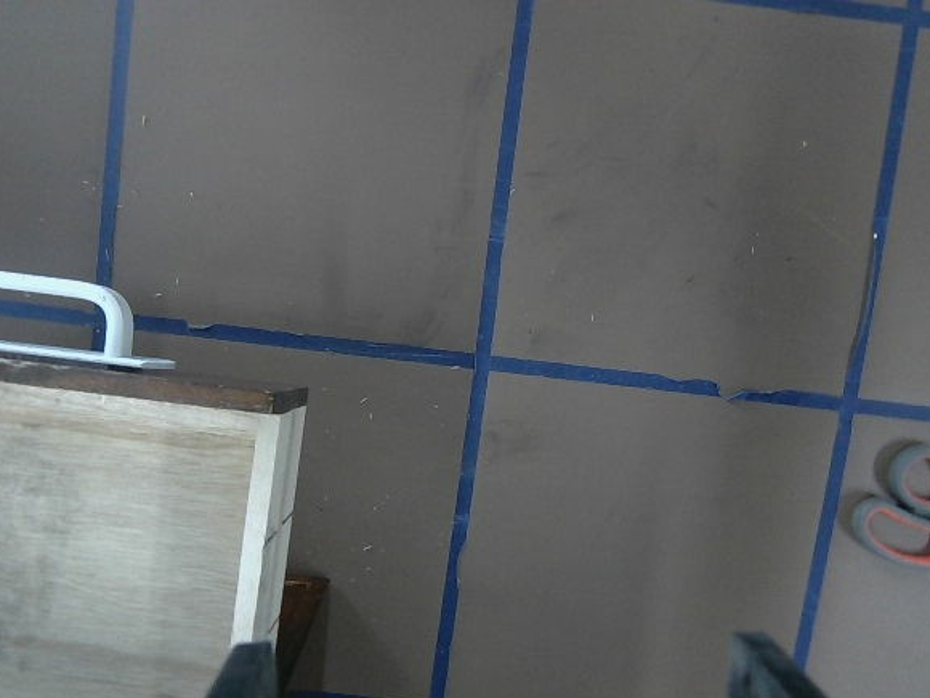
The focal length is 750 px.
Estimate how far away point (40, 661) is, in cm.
36.5
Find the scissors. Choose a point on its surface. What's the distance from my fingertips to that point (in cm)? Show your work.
Where the fingertips would meet: at (496, 655), depth ≈ 16.0 cm
Scissors: at (924, 514), depth ≈ 48.8 cm
Forward = object depth - fingertip depth = 48.8 - 16.0 = 32.8 cm
Right of the fingertips ≈ 30.7 cm
Down from the fingertips ≈ 2.6 cm
Straight-line distance = √(forward² + right² + down²) = √(32.8² + 30.7² + 2.6²) = 45.0 cm
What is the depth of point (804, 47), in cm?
45.5
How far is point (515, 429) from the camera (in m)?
0.483
